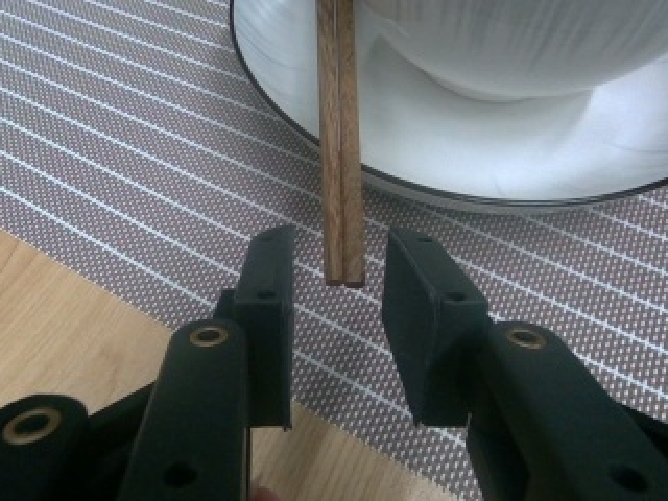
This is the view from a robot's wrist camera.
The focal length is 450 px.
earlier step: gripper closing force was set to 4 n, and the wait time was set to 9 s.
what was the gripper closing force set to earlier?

the closing force was set to 4 n.

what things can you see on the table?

chopsticks, a plate, a bowl and a placemat

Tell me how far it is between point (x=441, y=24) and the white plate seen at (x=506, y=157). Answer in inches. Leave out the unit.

2.2

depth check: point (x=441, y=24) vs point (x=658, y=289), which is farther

point (x=658, y=289)

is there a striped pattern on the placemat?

yes, the placemat has light stripes running across it.

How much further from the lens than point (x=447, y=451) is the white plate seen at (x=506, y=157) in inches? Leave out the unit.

1.4

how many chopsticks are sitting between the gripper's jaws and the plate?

there are two chopsticks.

